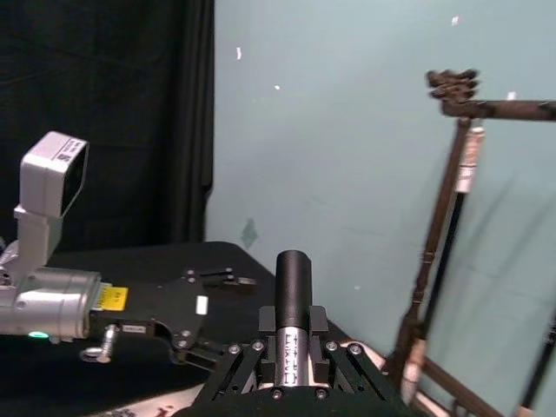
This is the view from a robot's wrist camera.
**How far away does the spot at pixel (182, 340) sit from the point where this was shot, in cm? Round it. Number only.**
28

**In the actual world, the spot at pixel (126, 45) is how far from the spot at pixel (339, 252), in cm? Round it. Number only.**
65

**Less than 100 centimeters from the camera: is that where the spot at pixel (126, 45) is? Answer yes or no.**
Yes

